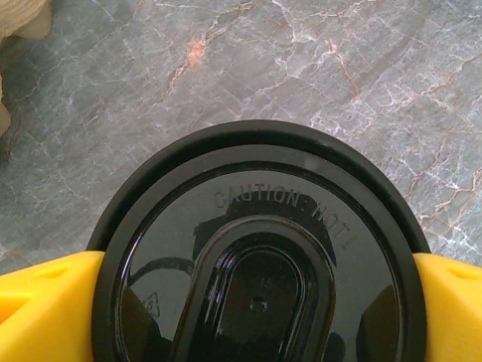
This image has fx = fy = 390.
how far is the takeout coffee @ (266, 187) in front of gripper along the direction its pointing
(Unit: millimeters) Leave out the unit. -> 7
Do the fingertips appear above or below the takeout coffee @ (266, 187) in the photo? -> below
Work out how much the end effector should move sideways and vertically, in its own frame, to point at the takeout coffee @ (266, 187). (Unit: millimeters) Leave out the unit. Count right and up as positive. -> (2, 20)
